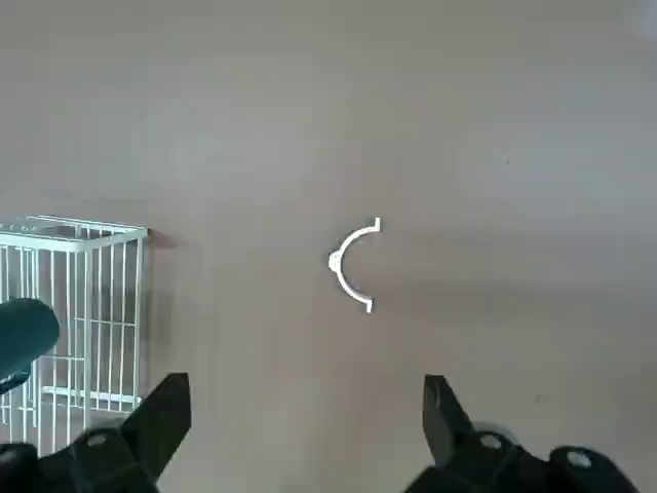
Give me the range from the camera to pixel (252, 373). Approximately 26.5 inches
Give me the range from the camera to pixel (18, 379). Approximately 24.7 inches
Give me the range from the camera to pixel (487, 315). Approximately 25.5 inches
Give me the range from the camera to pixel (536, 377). Approximately 26.0 inches
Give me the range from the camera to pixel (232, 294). Approximately 25.8 inches
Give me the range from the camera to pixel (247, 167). Approximately 24.7 inches
